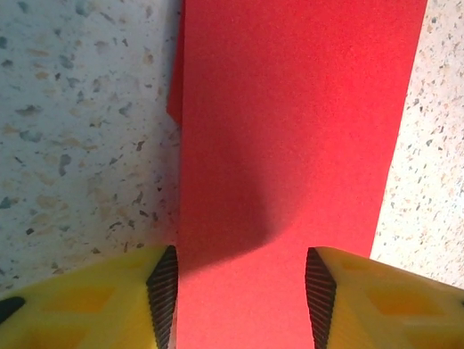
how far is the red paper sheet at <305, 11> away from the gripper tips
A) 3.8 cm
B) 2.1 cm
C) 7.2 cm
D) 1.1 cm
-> C)
